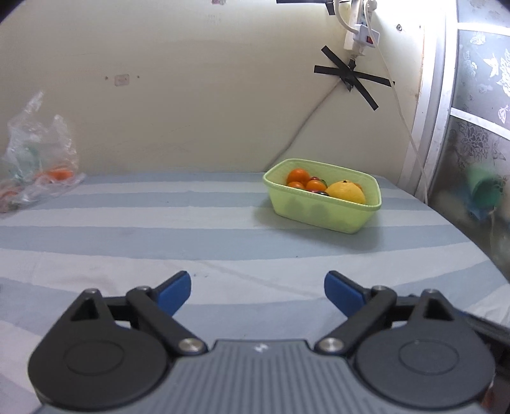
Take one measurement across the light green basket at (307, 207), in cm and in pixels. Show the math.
Actual size ≈ 16.1 cm
Edges: (263, 181), (379, 208)
Size in the image = √((379 - 263)² + (208 - 181)²) = 119 px
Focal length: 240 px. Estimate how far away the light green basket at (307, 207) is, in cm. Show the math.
Depth = focal length · actual size / size in the image = 240 · 16.1 / 119 = 32.5 cm
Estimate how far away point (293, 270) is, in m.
0.254
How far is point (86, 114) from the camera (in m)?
0.387
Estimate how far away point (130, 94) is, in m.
0.396
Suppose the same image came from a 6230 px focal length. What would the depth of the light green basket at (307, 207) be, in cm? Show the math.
Depth = focal length · actual size / size in the image = 6230 · 16.1 / 119 = 842.9 cm
